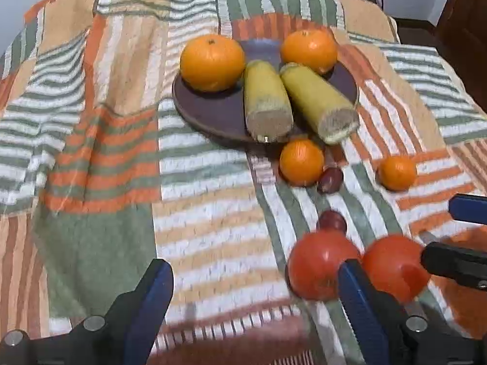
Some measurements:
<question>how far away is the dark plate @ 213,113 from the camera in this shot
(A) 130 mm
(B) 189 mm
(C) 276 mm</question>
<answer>C</answer>
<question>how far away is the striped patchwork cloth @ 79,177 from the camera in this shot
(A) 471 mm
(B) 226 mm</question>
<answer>B</answer>
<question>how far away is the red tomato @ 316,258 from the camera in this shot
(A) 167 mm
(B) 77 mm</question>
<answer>A</answer>
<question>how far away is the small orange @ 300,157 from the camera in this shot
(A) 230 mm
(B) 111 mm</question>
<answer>A</answer>
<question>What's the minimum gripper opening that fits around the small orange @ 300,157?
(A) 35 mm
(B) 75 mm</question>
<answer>A</answer>
